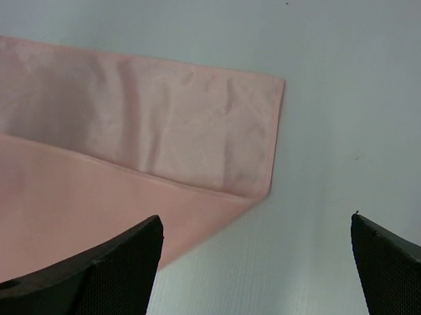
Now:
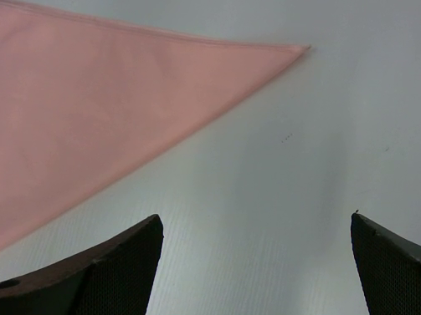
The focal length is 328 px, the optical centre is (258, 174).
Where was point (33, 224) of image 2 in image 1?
[17, 247]
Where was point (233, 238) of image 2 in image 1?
[218, 251]
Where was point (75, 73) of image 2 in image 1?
[58, 97]
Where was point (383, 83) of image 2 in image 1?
[354, 98]
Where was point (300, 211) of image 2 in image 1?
[282, 221]
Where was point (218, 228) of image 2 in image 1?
[203, 242]
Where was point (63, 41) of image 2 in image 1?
[45, 67]
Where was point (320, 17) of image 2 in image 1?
[292, 39]
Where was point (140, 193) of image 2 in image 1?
[125, 211]
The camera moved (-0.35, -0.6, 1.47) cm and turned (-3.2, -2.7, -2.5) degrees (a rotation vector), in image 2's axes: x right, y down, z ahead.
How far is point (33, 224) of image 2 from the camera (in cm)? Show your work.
In image 1: (17, 247)
Lens distortion: small
Corrected for the turn = (17, 247) rotated by (3.2, 2.7, 2.5) degrees = (40, 216)
Shift in y = 216 - 224 = -8 px, too small to triangulate
Depth ≈ 35.4 cm
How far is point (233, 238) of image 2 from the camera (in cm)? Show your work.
In image 1: (218, 251)
Lens distortion: small
Corrected for the turn = (218, 251) rotated by (3.2, 2.7, 2.5) degrees = (231, 230)
Shift in y = 230 - 238 = -8 px, too small to triangulate
Depth ≈ 33.9 cm
